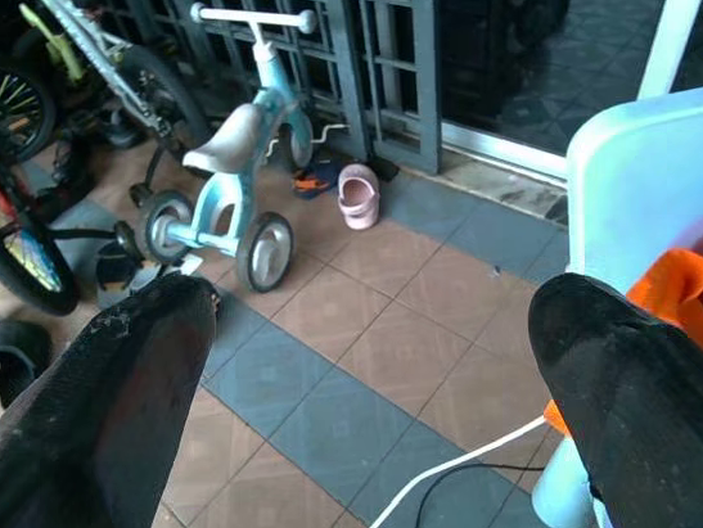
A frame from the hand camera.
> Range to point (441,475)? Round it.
It's about 85 cm away.
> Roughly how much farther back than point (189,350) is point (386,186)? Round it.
Roughly 122 cm farther from the camera.
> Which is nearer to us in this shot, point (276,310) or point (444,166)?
Closer: point (276,310)
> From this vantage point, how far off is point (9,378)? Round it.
It's 106 cm away.
